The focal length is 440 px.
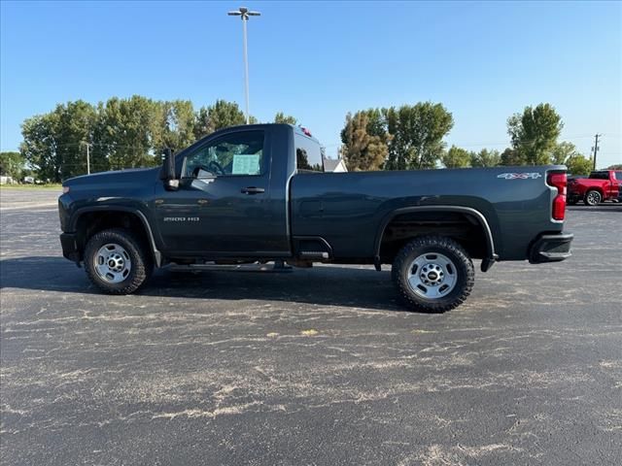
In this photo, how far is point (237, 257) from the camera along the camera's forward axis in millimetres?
5367

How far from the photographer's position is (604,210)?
64.5 ft

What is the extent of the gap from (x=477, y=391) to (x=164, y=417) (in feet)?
7.00

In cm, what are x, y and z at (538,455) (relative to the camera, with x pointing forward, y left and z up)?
(237, -124, -121)

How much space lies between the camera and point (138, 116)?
74.9 m

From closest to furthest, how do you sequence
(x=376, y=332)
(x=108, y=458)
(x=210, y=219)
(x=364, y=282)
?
(x=108, y=458) → (x=376, y=332) → (x=210, y=219) → (x=364, y=282)

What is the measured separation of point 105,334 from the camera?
4.27m

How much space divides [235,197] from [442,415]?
3.31 metres

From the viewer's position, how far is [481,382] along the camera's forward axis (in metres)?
3.20

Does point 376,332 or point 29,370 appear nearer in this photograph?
point 29,370

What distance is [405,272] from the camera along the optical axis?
483cm

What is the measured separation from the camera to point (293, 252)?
204 inches

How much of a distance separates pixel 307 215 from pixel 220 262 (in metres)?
1.36

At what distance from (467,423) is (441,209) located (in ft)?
7.95

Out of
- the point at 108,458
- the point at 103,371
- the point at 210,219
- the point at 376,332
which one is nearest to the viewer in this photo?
the point at 108,458

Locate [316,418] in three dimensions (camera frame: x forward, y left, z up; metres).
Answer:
(2.76, -0.03, -1.18)

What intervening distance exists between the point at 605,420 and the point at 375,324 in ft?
7.01

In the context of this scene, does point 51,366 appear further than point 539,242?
No

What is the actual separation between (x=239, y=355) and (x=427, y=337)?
1.75 metres

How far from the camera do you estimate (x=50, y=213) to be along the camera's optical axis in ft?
63.7

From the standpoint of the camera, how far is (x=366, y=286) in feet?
19.8

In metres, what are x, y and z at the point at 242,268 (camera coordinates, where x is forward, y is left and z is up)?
(5.30, 0.83, -0.43)

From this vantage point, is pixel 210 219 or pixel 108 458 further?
pixel 210 219
